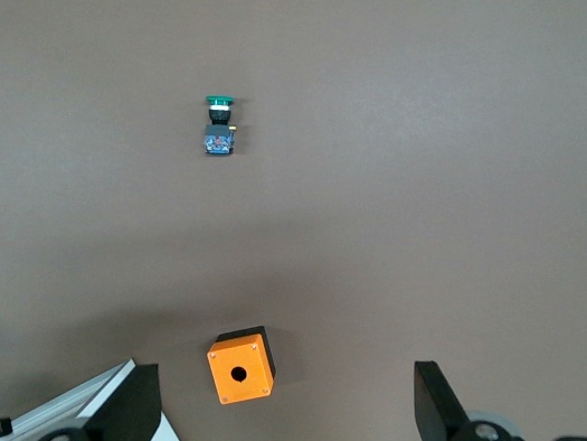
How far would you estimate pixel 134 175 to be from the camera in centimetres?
64.1

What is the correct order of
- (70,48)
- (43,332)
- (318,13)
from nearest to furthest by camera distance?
(318,13) → (70,48) → (43,332)

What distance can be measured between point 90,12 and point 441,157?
0.531 m

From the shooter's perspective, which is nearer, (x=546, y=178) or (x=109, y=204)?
(x=546, y=178)

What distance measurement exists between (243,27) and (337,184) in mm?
252

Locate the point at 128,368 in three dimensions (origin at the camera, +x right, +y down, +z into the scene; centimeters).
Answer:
(-24.6, 22.1, 65.9)

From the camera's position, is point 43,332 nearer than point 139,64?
No

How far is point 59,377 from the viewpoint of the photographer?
0.705 m

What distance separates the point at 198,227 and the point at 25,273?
0.283 m

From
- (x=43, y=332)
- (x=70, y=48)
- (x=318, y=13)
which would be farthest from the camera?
(x=43, y=332)

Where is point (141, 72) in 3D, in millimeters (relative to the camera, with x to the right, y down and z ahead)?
(-214, -209, 615)

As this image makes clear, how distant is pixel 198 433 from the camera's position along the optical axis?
699 millimetres

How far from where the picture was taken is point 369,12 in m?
0.572

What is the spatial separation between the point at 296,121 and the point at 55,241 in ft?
1.334

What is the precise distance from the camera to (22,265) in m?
0.680

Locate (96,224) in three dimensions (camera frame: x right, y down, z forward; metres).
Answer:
(-0.293, 0.006, 0.659)

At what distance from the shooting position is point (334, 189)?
61.6cm

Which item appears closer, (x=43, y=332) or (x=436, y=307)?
(x=436, y=307)

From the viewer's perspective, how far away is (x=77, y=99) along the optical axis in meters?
0.630

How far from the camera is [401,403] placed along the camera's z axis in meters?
0.659

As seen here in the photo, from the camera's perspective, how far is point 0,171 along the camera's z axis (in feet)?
2.162

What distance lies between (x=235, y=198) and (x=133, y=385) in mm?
505

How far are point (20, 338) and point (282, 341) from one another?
41.3 centimetres
